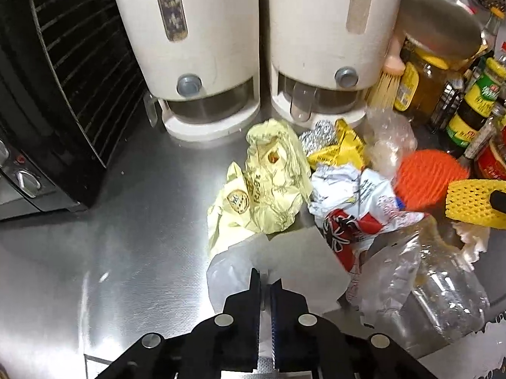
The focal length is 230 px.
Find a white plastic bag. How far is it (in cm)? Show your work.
Pixel: (296, 264)
Opposite edges: (207, 285), (342, 266)
Span in pixels = sqrt((342 - 207)**2 + (285 - 266)**2) = 136 px
Actual span ~ 8.6 cm
Depth = focal length * actual span / span in pixels = 230 * 8.6 / 136 = 14.5 cm
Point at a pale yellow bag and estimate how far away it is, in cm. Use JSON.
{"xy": [266, 184], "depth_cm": 21.8}
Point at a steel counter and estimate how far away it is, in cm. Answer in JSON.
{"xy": [76, 275], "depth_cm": 20.9}
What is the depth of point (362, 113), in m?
0.305
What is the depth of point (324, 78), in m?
0.227
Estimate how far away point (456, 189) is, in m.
0.184
